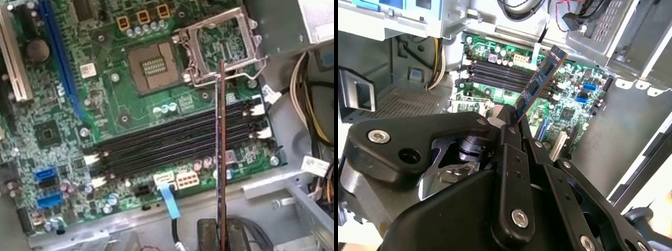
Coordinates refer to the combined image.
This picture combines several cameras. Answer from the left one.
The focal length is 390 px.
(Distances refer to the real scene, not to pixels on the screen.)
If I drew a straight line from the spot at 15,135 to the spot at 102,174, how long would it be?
9.1 cm
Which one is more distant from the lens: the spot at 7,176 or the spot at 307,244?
the spot at 7,176
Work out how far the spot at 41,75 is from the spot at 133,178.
12.4 cm
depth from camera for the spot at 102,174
34.4 cm
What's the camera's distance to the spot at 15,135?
36.5 cm
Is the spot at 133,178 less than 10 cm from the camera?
no
